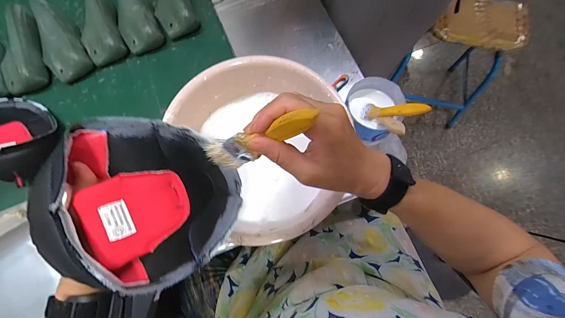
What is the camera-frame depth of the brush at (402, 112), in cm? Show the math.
Edge pixels: (366, 112), (431, 109)
Physical size across the line of sight ≈ 11.3 cm
Apparent size = sqrt((431 - 366)^2 + (112 - 109)^2) = 65 px
Focal length ≈ 270 px
Depth = focal length * physical size / apparent size = 270 * 11.3 / 65 = 46.9 cm
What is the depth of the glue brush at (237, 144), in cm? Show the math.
Edge pixels: (206, 154), (318, 113)
Physical size across the line of sight ≈ 11.4 cm
Apparent size = sqrt((318 - 206)^2 + (154 - 113)^2) = 119 px
Depth = focal length * physical size / apparent size = 270 * 11.4 / 119 = 25.9 cm
